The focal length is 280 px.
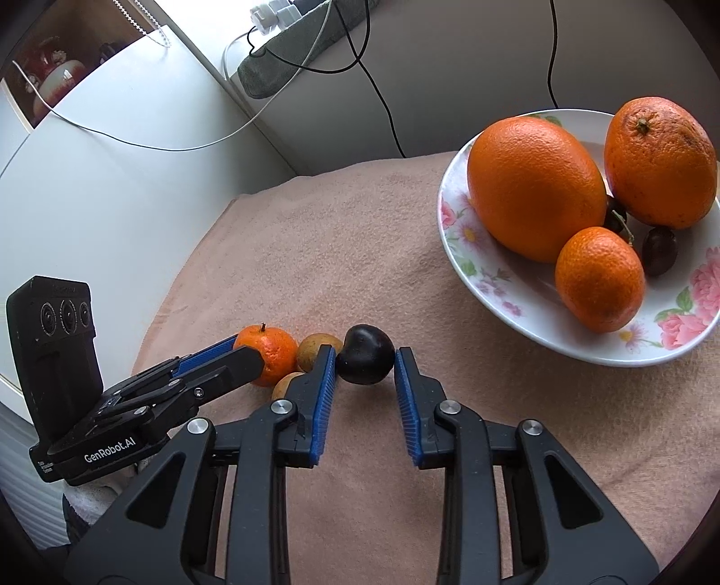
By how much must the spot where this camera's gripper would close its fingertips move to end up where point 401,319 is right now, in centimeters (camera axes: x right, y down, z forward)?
(2.1, -1.7, 2.1)

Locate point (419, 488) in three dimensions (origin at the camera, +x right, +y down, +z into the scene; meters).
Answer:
(0.025, 0.089, 0.095)

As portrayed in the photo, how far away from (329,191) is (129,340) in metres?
0.367

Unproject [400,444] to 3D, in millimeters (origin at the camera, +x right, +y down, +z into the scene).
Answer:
(18, 74, 112)

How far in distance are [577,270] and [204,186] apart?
491mm

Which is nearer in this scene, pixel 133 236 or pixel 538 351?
pixel 538 351

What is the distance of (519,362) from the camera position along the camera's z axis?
10.6cm

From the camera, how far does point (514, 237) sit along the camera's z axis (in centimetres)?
10.3

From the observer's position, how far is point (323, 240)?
0.224m

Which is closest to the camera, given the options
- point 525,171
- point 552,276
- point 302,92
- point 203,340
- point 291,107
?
point 525,171

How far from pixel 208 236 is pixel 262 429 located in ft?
1.372

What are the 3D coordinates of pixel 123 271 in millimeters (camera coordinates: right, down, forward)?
(-347, -19, 293)

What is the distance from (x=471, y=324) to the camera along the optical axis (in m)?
0.128

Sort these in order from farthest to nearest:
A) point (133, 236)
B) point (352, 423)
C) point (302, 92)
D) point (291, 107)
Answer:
point (291, 107) > point (302, 92) > point (133, 236) > point (352, 423)

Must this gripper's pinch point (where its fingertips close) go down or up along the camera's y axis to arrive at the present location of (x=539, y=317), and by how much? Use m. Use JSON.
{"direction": "up", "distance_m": 0.024}

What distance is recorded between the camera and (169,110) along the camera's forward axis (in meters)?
0.305

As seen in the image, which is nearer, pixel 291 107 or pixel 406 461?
pixel 406 461

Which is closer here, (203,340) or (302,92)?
(203,340)

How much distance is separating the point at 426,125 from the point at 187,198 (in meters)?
0.382

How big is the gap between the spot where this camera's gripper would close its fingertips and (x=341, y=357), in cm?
1.4

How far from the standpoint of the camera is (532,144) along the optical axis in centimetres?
8.3

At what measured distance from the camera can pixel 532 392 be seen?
9.5cm

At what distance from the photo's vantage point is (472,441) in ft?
0.201

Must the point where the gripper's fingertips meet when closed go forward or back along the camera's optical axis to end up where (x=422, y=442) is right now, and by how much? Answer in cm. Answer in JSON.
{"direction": "back", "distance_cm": 6.2}

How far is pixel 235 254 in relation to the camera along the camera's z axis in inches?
12.12

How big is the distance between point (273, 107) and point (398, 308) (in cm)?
43.9

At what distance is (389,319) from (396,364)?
4.3 centimetres
